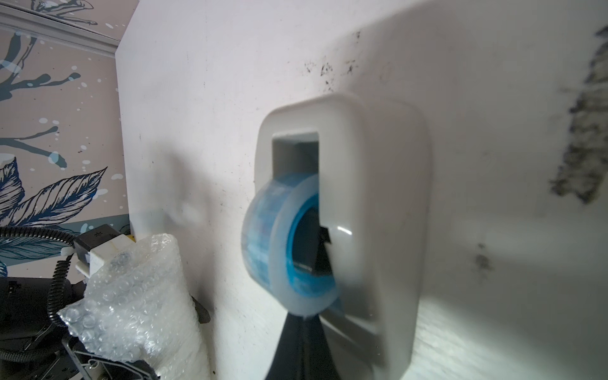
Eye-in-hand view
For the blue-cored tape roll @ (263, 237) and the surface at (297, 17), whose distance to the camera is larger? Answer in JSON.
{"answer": "surface at (297, 17)"}
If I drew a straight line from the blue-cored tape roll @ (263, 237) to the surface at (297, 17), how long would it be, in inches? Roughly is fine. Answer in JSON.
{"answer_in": 5}
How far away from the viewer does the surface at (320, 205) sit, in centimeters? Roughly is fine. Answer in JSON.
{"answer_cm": 7}
